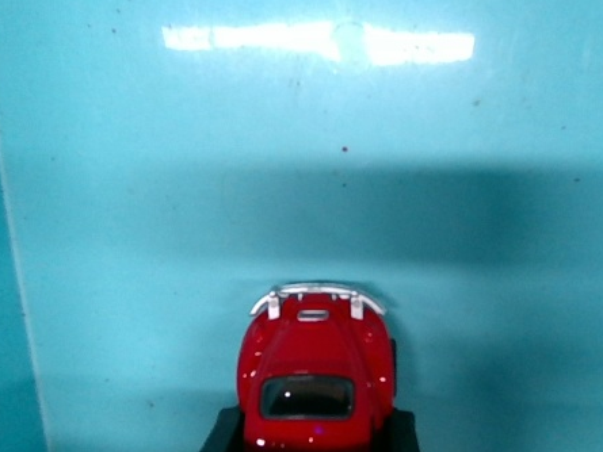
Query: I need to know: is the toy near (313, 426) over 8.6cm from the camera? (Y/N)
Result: Y
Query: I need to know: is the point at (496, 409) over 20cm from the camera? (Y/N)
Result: N
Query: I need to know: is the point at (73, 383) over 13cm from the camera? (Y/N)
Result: Y
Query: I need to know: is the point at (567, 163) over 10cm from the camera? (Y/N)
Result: Y
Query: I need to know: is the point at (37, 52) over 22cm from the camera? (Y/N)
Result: N
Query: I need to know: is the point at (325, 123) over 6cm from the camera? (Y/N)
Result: Y
